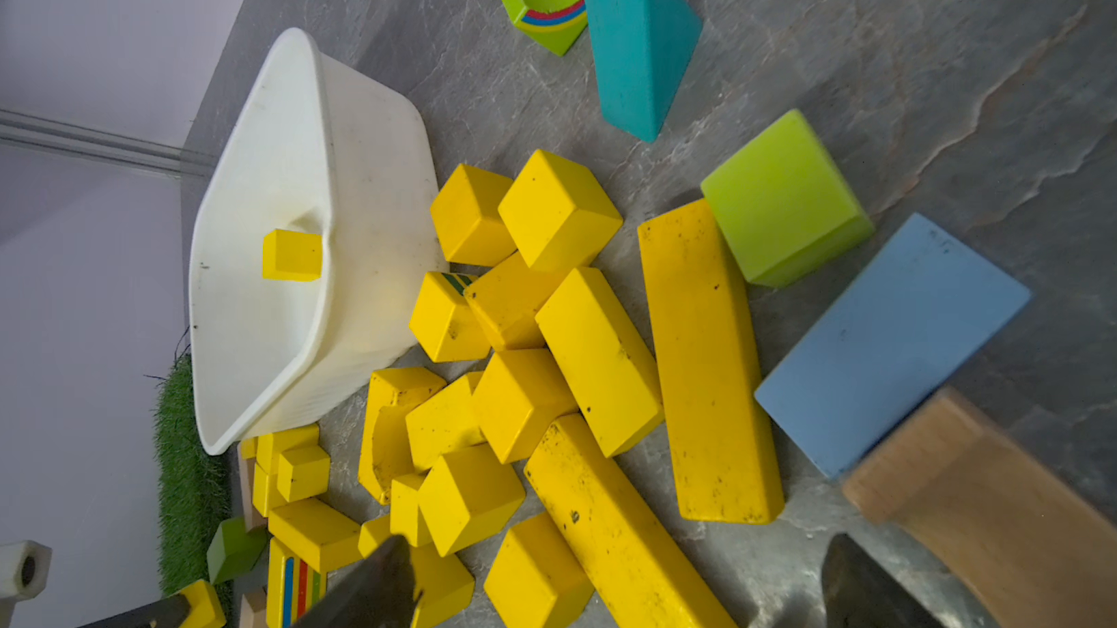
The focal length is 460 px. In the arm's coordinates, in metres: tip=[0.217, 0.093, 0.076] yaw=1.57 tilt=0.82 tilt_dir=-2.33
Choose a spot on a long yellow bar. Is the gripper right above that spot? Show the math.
Long yellow bar: at (627, 558)
Spot straight below the gripper: (722, 497)
Error right in the image ~ -0.036 m
Error up in the image ~ -0.026 m
Image right, in the arm's axes = (cos(yaw), sin(yaw)) = (cos(1.57), sin(1.57)) = (0.001, 1.000)
Image up, in the arm's axes = (-sin(yaw), cos(yaw)) = (-1.000, 0.001)
Move = error right * image right + error up * image up = -0.036 * (0.001, 1.000) + (-0.026) * (-1.000, 0.001) = (0.026, -0.036) m
Target = tip + move = (0.217, 0.093) + (0.026, -0.036) = (0.243, 0.057) m
Distance to move = sqrt(0.026**2 + (-0.036)**2) = 0.044 m
Lined up (within 0.02 m)? 0.044 >= 0.02, so no
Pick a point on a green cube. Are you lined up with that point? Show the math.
Green cube: at (783, 197)
Spot straight below the gripper: (722, 497)
Error right in the image ~ 0.023 m
Error up in the image ~ 0.077 m
Image right, in the arm's axes = (cos(yaw), sin(yaw)) = (cos(1.57), sin(1.57)) = (0.001, 1.000)
Image up, in the arm's axes = (-sin(yaw), cos(yaw)) = (-1.000, 0.001)
Move = error right * image right + error up * image up = 0.023 * (0.001, 1.000) + 0.077 * (-1.000, 0.001) = (-0.077, 0.023) m
Target = tip + move = (0.217, 0.093) + (-0.077, 0.023) = (0.140, 0.116) m
Distance to move = sqrt((-0.077)**2 + 0.023**2) = 0.080 m
Lined up (within 0.02 m)? 0.080 >= 0.02, so no
